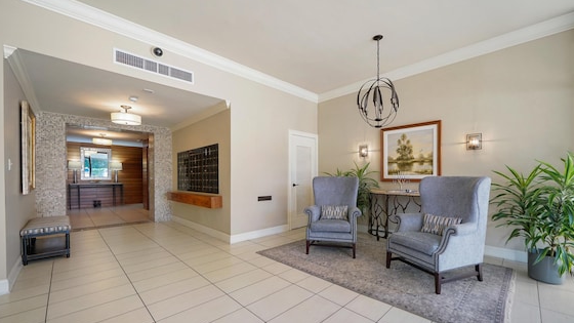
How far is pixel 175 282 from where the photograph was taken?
9.02ft

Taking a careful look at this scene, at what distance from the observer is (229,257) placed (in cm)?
353

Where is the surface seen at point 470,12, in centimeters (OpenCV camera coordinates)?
(222, -178, 287)

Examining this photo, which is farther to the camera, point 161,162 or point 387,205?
point 161,162

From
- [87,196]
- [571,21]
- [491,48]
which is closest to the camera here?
[571,21]

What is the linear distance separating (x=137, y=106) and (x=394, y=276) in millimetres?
5032

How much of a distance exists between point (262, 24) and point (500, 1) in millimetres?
2755

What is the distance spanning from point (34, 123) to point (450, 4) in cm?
677

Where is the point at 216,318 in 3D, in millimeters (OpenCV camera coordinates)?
(-577, 1309, 2039)

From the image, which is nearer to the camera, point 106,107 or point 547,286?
point 547,286

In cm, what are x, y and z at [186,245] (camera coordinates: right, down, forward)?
(-169, 143, 419)

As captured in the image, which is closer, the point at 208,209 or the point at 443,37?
the point at 443,37

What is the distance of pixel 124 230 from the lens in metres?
5.41

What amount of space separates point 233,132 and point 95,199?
790 cm

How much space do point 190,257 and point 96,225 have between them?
3.86 metres

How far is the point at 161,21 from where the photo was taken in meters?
3.17

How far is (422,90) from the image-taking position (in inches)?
163

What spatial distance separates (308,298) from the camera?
7.59ft

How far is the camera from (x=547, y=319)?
1.85 meters

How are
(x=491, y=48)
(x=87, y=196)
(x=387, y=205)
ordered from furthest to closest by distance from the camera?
(x=87, y=196) → (x=387, y=205) → (x=491, y=48)

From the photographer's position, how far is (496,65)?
3391 mm

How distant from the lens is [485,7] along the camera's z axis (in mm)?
2782

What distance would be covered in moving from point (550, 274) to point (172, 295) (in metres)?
3.96
